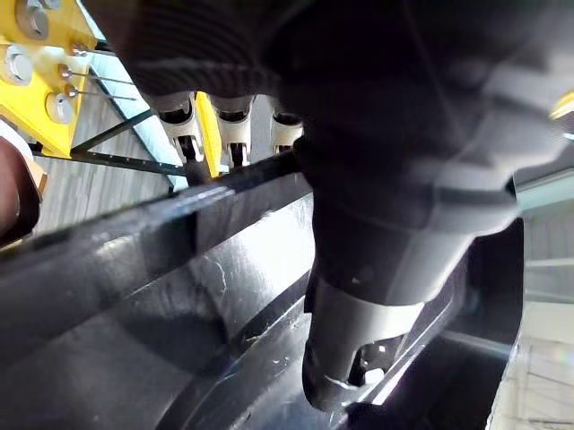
The surface at (x=233, y=209) — depth? Answer: About 10.0 cm
Does the surface at (x=402, y=309) or the surface at (x=443, y=102) sit farther from the camera? Answer: The surface at (x=402, y=309)
Camera-to-surface at (x=232, y=132) range? Answer: About 14.2 cm
Please report the distance between the lens and the surface at (x=21, y=314). Answer: About 8.9 cm
Let me know the depth of the surface at (x=206, y=245). Answer: About 10.0 cm
